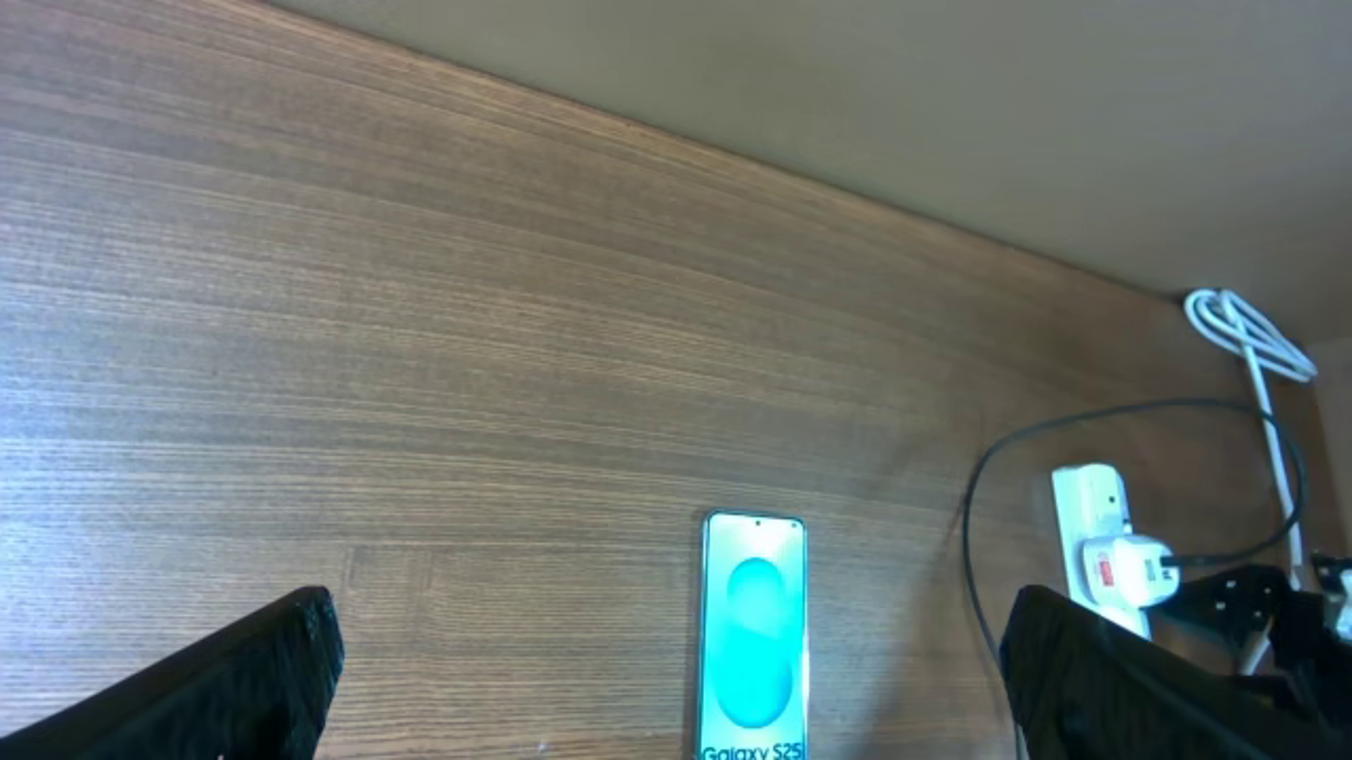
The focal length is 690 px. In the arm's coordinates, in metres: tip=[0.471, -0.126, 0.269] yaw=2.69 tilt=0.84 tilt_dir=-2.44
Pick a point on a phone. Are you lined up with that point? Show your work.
Phone: pixel (753, 604)
Going straight down, the gripper lands at: (440, 592)
Error right in the image ~ 0.176 m
Error up in the image ~ -0.006 m
Image right, in the arm's axes = (cos(yaw), sin(yaw)) = (cos(2.69), sin(2.69)) = (-0.900, 0.436)
Image up, in the arm's axes = (-sin(yaw), cos(yaw)) = (-0.436, -0.900)
Move = error right * image right + error up * image up = 0.176 * (-0.900, 0.436) + (-0.006) * (-0.436, -0.900) = (-0.156, 0.082) m
Goal = tip + move = (0.471, -0.126) + (-0.156, 0.082) = (0.315, -0.044) m
Length of the move = sqrt((-0.156)**2 + 0.082**2) = 0.176 m
Lined up (within 0.02 m)? 0.176 >= 0.02, so no
